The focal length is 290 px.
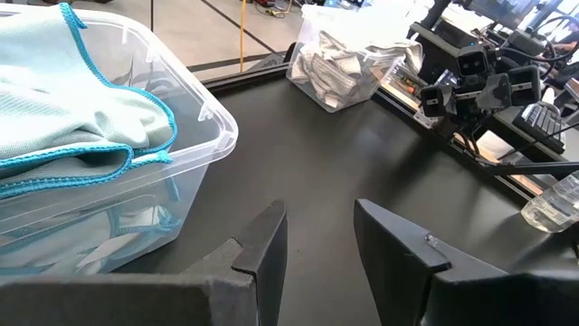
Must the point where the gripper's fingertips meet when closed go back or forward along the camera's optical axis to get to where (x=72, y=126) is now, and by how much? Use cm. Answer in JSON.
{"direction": "forward", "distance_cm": 3.8}

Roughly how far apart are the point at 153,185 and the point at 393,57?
0.540 m

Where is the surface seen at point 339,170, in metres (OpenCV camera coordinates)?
(0.080, 0.008, 0.495)

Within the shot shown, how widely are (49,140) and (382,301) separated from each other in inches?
6.27

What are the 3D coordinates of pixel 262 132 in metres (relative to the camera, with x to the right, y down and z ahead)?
(-0.048, -0.055, 0.487)

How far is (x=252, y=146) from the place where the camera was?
0.452 metres

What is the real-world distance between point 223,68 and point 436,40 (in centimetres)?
175.9

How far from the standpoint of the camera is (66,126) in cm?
14.4

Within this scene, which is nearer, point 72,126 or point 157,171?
point 72,126

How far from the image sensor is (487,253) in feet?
1.619

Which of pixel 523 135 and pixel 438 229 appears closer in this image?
pixel 438 229

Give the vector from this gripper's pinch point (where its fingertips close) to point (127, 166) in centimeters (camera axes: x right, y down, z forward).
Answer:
(-9.6, -1.9, 4.3)

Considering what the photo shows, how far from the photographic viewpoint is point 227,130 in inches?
8.45

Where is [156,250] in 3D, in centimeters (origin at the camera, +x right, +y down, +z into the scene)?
(-13.3, 8.3, 28.6)

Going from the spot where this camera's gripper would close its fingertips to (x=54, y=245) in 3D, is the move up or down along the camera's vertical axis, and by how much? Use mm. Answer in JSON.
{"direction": "down", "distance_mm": 39}

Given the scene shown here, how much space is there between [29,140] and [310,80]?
21.61 inches

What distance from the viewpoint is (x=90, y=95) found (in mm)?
235

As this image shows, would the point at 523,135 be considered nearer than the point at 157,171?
No

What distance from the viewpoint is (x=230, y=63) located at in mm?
2474

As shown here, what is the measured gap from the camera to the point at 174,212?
0.254 metres

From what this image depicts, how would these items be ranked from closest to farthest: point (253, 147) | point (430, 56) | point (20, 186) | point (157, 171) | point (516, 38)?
point (20, 186) < point (157, 171) < point (253, 147) < point (516, 38) < point (430, 56)

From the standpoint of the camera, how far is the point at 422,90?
584 mm

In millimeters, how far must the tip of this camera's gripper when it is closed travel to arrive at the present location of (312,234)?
277

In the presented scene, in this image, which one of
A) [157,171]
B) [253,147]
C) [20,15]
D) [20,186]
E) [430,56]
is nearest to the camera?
[20,186]

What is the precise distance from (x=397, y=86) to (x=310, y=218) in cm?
64.5

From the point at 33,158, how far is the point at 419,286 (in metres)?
0.156

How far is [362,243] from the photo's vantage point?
0.097m
